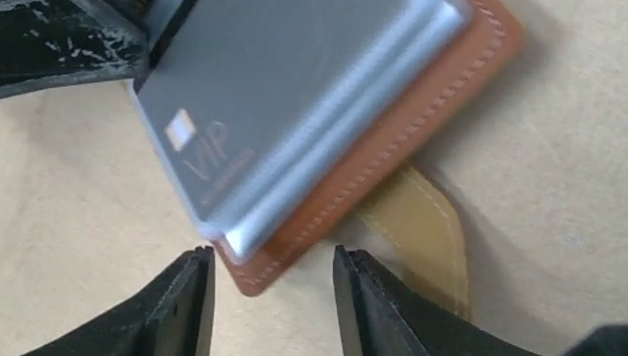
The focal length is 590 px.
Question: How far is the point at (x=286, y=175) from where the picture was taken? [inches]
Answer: 5.8 in

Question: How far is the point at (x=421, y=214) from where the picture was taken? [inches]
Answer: 5.9 in

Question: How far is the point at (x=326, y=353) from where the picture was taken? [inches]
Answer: 7.1 in

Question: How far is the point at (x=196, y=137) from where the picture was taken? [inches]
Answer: 6.4 in

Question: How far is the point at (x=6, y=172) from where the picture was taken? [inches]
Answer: 9.7 in

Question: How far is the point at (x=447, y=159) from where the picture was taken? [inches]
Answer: 5.7 in

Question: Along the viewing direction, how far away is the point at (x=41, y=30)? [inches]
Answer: 5.7 in

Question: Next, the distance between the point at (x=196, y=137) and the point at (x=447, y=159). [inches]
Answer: 2.7 in

